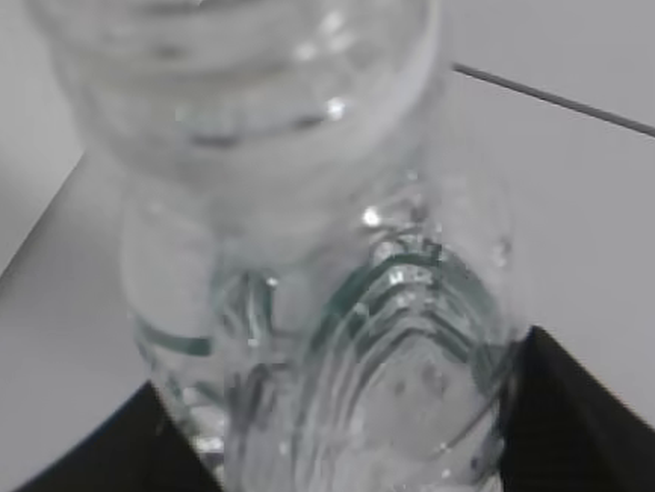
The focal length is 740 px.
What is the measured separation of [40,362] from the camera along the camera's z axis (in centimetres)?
43.4

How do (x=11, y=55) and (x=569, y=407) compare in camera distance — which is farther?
(x=11, y=55)

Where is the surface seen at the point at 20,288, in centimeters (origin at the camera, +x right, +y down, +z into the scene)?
(-18.0, 2.5, 45.4)

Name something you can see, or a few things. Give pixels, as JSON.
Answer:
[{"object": "bottle", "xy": [325, 335]}]

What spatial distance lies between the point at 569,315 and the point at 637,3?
6.18 inches

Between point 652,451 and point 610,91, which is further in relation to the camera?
point 610,91

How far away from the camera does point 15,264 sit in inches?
18.16

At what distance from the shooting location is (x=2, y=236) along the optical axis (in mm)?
486

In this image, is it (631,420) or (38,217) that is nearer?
(631,420)

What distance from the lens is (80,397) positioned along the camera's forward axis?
1.382ft

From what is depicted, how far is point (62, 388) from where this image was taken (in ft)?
1.396

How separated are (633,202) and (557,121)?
2.03 inches

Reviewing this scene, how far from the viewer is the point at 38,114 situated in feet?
1.571

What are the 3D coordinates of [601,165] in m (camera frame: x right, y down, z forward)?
(0.124, -0.036, 0.330)

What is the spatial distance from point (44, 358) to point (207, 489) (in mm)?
361

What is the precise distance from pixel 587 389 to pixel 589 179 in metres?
0.255

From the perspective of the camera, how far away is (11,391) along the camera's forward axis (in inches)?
16.99

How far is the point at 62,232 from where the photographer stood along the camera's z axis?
462mm
